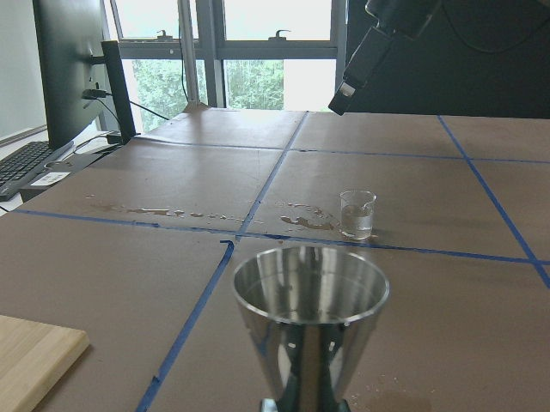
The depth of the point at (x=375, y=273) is 22.2 cm.
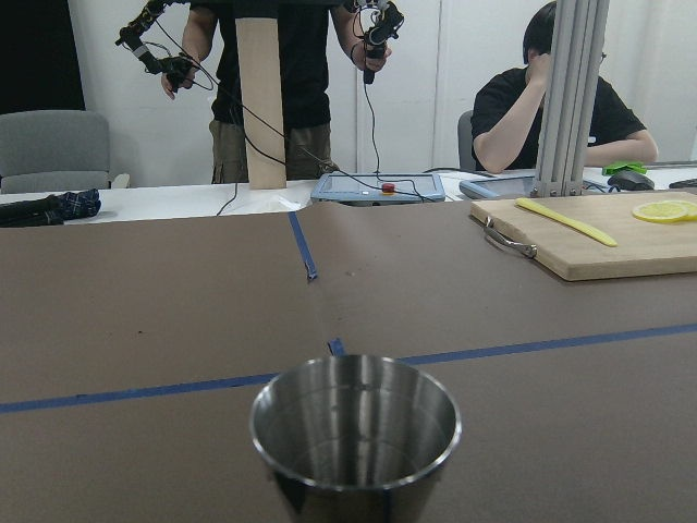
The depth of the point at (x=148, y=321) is 40.7 cm.
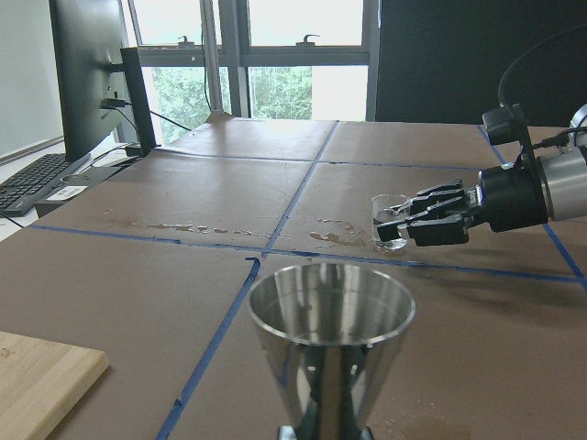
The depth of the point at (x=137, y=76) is 104.2 cm.
